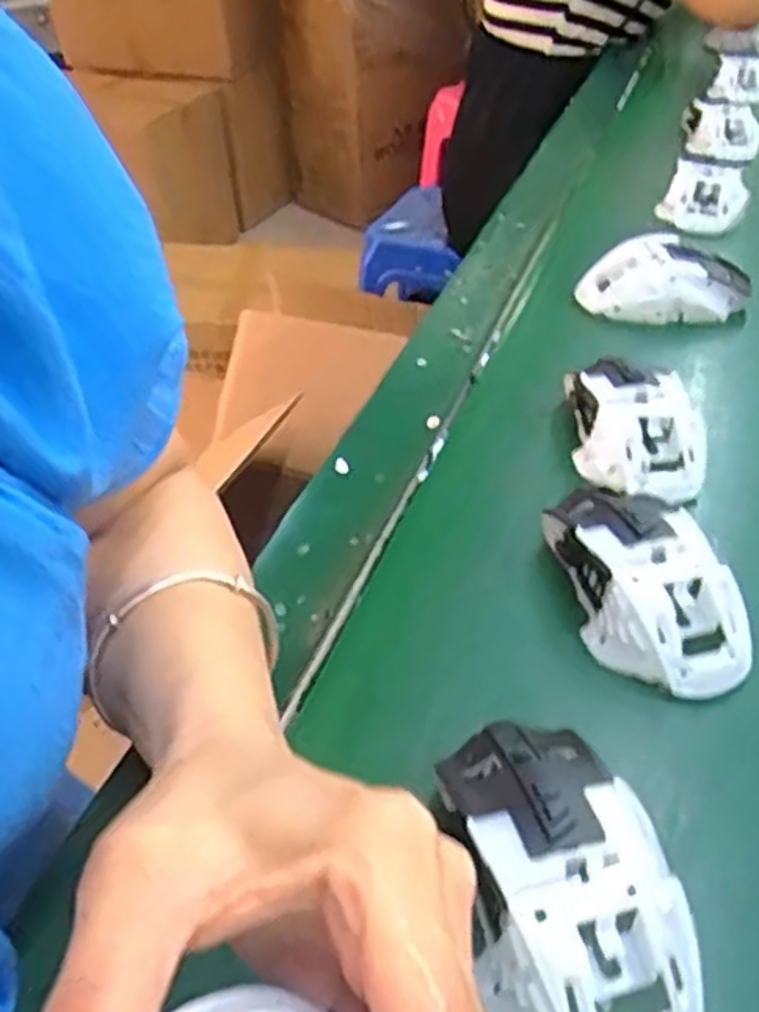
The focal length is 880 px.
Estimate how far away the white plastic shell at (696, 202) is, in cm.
69.3
